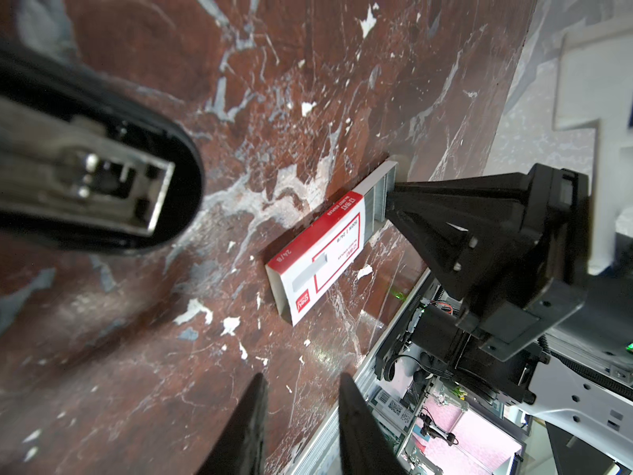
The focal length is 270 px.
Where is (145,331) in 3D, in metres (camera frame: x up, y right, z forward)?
(-0.030, -0.058, 0.088)

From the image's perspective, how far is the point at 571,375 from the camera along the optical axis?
0.997ft

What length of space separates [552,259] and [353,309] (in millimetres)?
141

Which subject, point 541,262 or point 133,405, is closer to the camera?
point 133,405

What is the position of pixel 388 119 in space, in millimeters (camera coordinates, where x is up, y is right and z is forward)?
(68, 44, 167)

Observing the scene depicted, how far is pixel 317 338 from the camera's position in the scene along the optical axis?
19.9cm

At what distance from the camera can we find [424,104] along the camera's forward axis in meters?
0.200

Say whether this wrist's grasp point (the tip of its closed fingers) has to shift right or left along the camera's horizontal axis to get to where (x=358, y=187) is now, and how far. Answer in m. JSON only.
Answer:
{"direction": "right", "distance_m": 0.030}

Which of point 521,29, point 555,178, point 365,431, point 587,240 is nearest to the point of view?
point 365,431

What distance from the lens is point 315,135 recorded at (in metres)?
0.120

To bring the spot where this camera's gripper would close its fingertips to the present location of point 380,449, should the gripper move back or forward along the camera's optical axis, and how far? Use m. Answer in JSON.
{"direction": "back", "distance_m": 0.031}

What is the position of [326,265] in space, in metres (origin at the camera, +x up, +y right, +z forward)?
(-0.014, 0.005, 0.146)

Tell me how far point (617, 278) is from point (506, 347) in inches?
2.18

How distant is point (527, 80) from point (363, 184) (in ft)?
1.530

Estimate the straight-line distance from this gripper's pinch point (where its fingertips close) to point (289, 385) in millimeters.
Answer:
108

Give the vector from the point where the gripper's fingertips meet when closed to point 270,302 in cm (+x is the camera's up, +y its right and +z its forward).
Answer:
(1.9, -1.8, 4.3)

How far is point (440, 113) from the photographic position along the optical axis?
0.758ft

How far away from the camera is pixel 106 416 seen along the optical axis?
0.088 meters

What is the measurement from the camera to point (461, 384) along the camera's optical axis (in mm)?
350

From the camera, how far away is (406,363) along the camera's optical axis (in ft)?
1.357

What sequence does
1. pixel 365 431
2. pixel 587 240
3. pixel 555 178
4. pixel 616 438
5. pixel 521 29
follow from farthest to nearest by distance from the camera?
pixel 521 29, pixel 616 438, pixel 555 178, pixel 587 240, pixel 365 431

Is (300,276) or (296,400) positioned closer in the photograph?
(300,276)

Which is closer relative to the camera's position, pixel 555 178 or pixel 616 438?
pixel 555 178

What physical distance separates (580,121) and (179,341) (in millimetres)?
173

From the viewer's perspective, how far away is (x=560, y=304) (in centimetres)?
11.7

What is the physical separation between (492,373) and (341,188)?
31.6 cm

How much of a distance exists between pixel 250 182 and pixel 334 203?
0.206ft
